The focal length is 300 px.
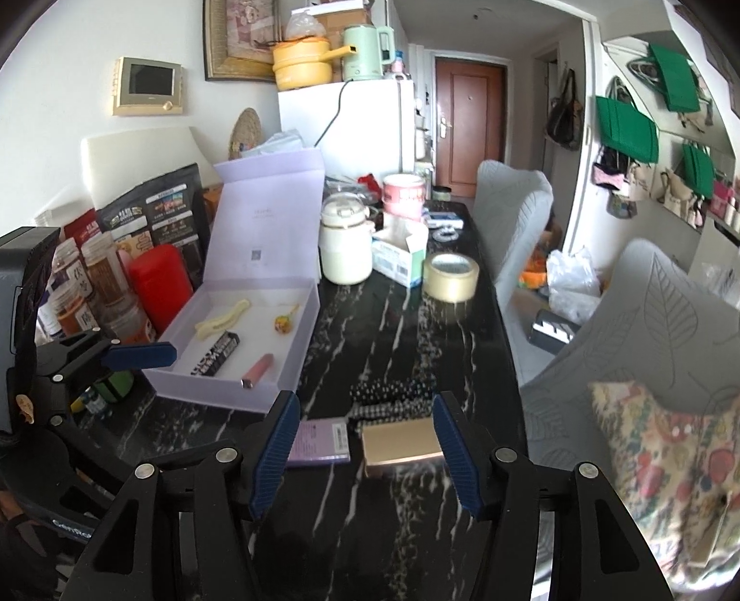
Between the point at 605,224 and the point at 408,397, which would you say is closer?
the point at 408,397

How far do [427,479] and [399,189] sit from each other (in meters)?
0.48

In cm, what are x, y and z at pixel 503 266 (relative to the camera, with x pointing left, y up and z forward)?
(-28.0, 7.5, 57.3)

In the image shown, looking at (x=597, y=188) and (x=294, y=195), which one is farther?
(x=597, y=188)

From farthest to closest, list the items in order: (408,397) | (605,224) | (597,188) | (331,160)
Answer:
(605,224) > (597,188) > (331,160) > (408,397)

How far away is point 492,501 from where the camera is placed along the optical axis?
5.9cm

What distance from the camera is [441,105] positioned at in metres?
3.10

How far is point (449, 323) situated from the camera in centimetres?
46.4

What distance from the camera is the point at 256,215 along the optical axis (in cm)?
50.8

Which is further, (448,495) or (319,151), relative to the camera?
(319,151)

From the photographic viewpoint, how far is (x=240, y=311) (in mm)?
488

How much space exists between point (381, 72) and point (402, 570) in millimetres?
1275

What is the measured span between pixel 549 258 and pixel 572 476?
6.434ft

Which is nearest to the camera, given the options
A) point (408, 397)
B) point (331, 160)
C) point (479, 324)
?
point (408, 397)

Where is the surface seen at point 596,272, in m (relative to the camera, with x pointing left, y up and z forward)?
(-1.636, 0.233, 1.663)

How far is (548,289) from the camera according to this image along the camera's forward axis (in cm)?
167.1

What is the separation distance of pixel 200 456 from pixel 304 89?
115.7cm

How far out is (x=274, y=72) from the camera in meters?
0.88

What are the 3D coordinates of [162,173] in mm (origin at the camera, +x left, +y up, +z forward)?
(486, 311, 524)

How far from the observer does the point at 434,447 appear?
0.823 ft

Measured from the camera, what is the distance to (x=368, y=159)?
1007mm

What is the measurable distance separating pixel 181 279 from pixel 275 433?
448 millimetres

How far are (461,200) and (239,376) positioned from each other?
383.6cm
